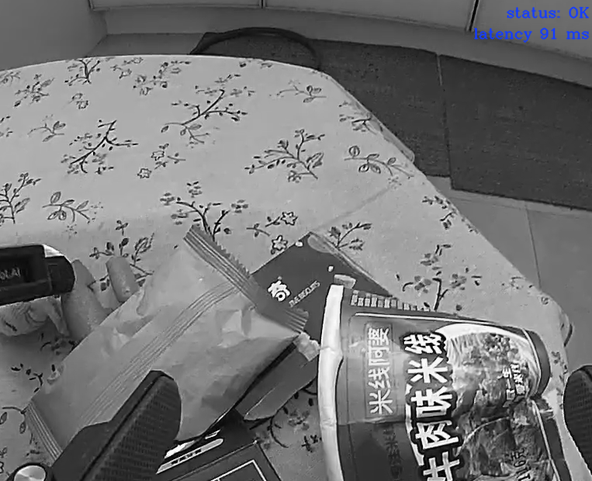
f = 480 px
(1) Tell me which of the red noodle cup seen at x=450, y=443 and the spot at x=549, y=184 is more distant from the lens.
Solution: the spot at x=549, y=184
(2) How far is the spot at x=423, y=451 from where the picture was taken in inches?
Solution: 5.6 inches
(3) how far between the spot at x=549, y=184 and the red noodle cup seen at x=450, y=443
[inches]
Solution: 25.0 inches
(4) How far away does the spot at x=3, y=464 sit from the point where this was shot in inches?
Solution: 7.3 inches
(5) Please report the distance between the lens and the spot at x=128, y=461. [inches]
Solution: 3.4 inches
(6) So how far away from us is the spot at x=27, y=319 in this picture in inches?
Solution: 8.6 inches
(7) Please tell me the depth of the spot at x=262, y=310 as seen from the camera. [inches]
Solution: 8.4 inches
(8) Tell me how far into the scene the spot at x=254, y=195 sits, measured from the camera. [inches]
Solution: 11.3 inches
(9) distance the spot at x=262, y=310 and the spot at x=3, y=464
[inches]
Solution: 6.2 inches
